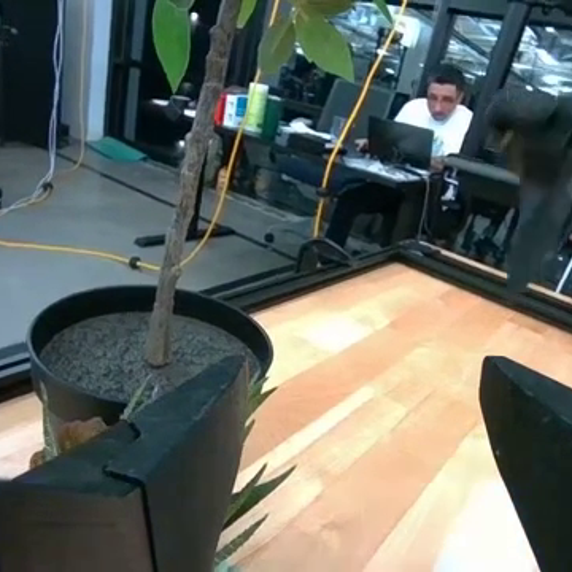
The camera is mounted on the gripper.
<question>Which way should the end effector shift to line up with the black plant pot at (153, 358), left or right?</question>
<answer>Going by the photo, left.</answer>
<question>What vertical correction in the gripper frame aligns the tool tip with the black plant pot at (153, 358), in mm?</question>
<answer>Move the gripper 65mm down.</answer>
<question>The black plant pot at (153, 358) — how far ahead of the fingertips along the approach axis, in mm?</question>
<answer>The black plant pot at (153, 358) is 135mm ahead.</answer>
